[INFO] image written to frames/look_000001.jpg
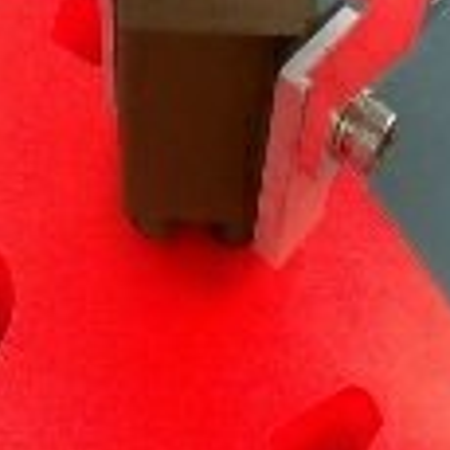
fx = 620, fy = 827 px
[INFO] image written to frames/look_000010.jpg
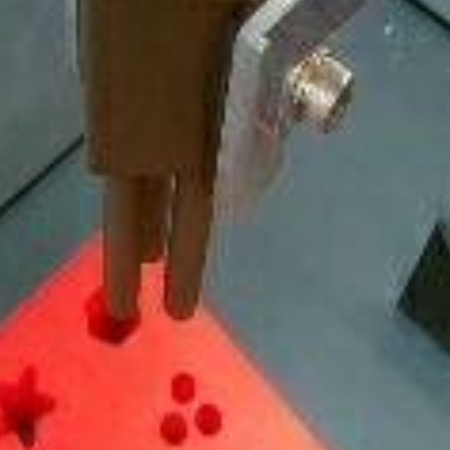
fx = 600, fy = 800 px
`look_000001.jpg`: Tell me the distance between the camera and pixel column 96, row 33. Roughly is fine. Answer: approx. 23 cm
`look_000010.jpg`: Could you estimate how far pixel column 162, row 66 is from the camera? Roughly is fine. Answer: approx. 12 cm
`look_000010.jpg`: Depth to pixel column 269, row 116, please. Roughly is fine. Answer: approx. 12 cm
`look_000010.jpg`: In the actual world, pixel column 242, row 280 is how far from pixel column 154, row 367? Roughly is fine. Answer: approx. 11 cm
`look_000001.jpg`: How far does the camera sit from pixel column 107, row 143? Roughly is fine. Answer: approx. 17 cm
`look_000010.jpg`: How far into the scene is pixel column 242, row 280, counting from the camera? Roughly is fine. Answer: approx. 44 cm
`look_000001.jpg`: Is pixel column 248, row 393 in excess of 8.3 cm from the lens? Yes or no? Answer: yes
